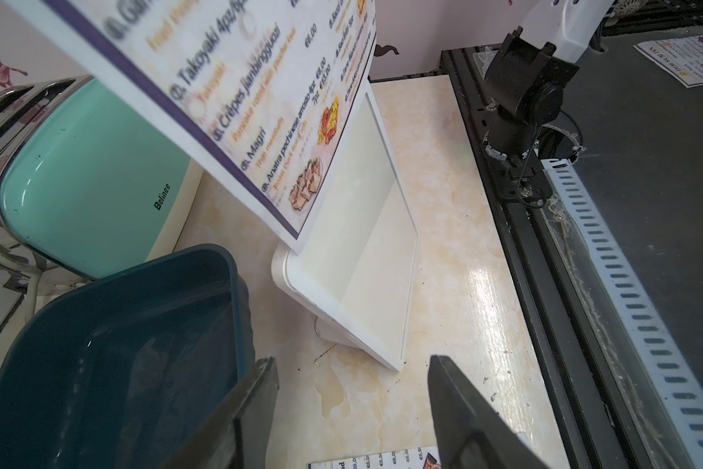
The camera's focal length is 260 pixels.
Prompt: How do I reposition the tool tip sideways and up or down so it's aimed at the menu at pixel (251, 70)? Measure in centimeters. Reply in plain English.
Response: To center the menu at pixel (251, 70) on the tool axis, the gripper moves 3.3 cm left and 9.2 cm up.

Prompt: My fingers vs the dark teal rectangular plastic tray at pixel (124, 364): how far apart, left to right? Measure in centimeters. Reply in plain English.
Response: Compared with the fingertips, the dark teal rectangular plastic tray sits off to the side by 28.1 cm left.

Prompt: Quick check: fingertips to the dark teal rectangular plastic tray, along the approach axis, how far? Measure in centimeters. Reply in plain English.
Response: Measured along the approach axis, the fingertips are short of the dark teal rectangular plastic tray by 15.6 cm.

